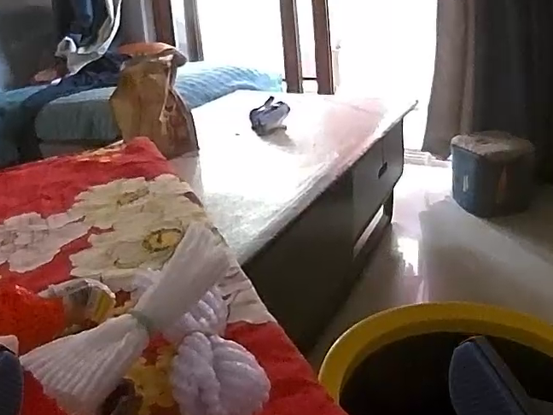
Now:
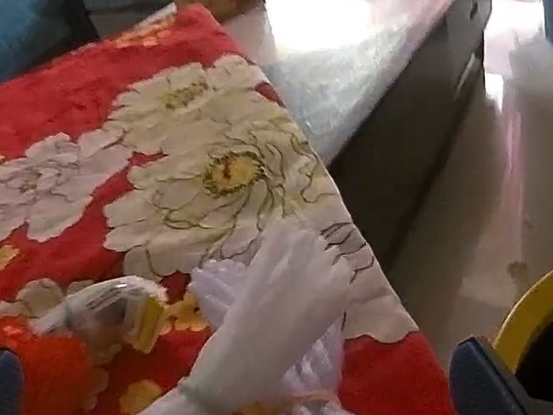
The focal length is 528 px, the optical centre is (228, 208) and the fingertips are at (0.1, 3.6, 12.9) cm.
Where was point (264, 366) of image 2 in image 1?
[176, 298]
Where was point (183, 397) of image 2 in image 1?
[127, 315]
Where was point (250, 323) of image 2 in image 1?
[170, 275]
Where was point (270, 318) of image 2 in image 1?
[182, 271]
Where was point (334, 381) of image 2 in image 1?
[219, 330]
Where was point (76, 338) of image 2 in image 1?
[58, 301]
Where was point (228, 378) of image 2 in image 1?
[155, 304]
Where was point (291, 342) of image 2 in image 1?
[192, 285]
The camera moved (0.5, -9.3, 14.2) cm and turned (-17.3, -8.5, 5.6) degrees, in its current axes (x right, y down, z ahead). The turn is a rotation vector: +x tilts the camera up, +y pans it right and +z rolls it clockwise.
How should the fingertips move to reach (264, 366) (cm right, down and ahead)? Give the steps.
In image 1: (176, 298)
Lens distortion: small
Without the rotation = (176, 298) rotated by (17.3, 8.5, -5.6) degrees = (256, 138)
Shift in y = 138 - 366 = -228 px
Pixels from centre = 138 - 208 = -70 px
Depth = (focal length · move down - pixels from centre · move ahead) / shift = (528 · (-9.3) - (-70) · 14.2) / (-228) = (-4910.4 - (-994)) / (-228) = -3916.4 / (-228) = 17.2 cm
Right of the camera ≈ 1.2 cm
Down from the camera ≈ 5.3 cm
Offset = (right, down, depth) - fingertips = (1.2, 5.3, 17.2) - (0.1, 3.6, 12.9) = (1.1, 1.7, 4.3) cm
Would closing now pinch that exact spot? no
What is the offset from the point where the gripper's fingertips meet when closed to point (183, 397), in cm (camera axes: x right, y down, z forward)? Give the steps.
In image 1: (127, 315)
Lens distortion: small
Without the rotation = (127, 315) rotated by (17.3, 8.5, -5.6) degrees = (211, 159)
Shift in y = 159 - 397 = -238 px
Pixels from centre = 159 - 208 = -49 px
Depth = (focal length · move down - pixels from centre · move ahead) / shift = (528 · (-9.3) - (-49) · 14.2) / (-238) = (-4910.4 - (-695.8)) / (-238) = -4214.6 / (-238) = 17.7 cm
Right of the camera ≈ -1.6 cm
Down from the camera ≈ 6.7 cm
Offset = (right, down, depth) - fingertips = (-1.6, 6.7, 17.7) - (0.1, 3.6, 12.9) = (-1.7, 3.1, 4.8) cm
Would closing now pinch that exact spot? no
